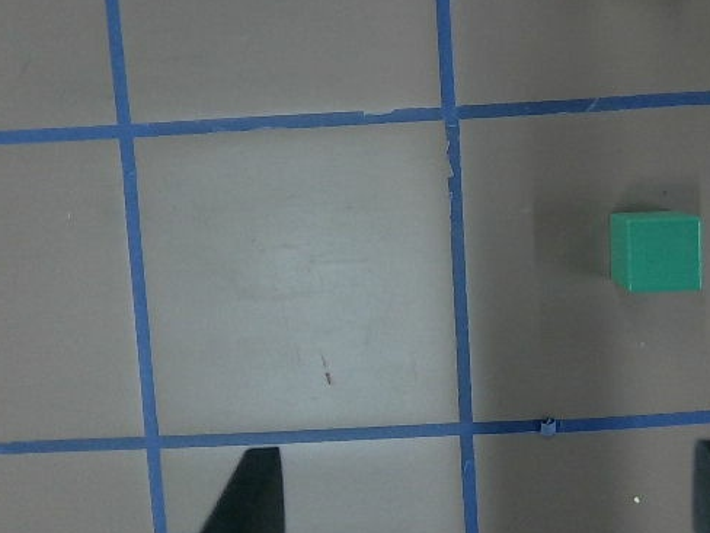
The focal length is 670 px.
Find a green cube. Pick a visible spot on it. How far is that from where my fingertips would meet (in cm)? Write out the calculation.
Where the fingertips would meet: pixel (482, 458), depth ≈ 16.0 cm
Green cube: pixel (653, 243), depth ≈ 44.7 cm
Ahead = object depth - fingertip depth = 44.7 - 16.0 = 28.7 cm
Right of the fingertips ≈ 13.6 cm
Down from the fingertips ≈ -3.9 cm
Total distance = sqrt(ahead^2 + right^2 + down^2) = sqrt(28.7^2 + 13.6^2 + (-3.9)^2) = 32.0 cm
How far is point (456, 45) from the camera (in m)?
0.485
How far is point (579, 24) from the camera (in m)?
0.482
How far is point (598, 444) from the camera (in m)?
0.511
